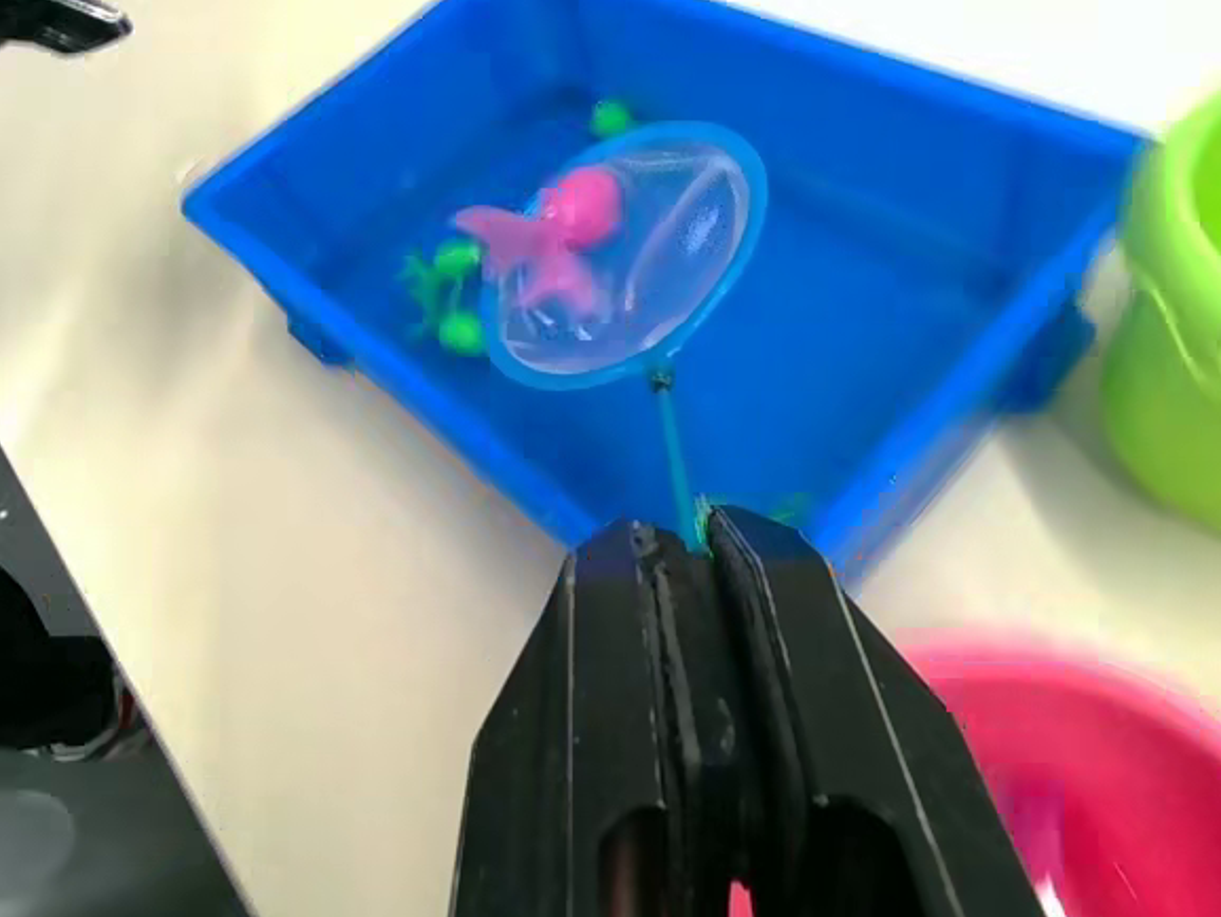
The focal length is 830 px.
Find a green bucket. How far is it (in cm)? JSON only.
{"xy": [1200, 391], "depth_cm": 19.2}
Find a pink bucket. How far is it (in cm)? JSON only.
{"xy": [1167, 856], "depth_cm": 18.0}
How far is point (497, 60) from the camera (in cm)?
36.0
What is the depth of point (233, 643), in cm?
30.9
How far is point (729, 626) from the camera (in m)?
0.072
